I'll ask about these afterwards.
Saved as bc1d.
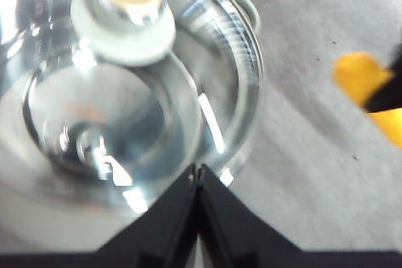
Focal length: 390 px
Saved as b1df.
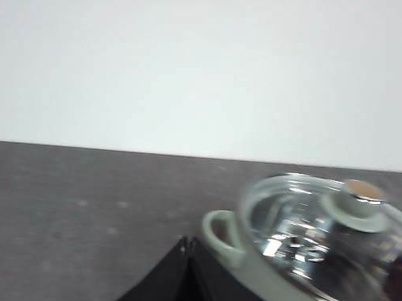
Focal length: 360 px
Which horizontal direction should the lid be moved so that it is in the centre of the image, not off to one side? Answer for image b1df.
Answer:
left
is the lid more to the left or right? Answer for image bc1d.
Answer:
left
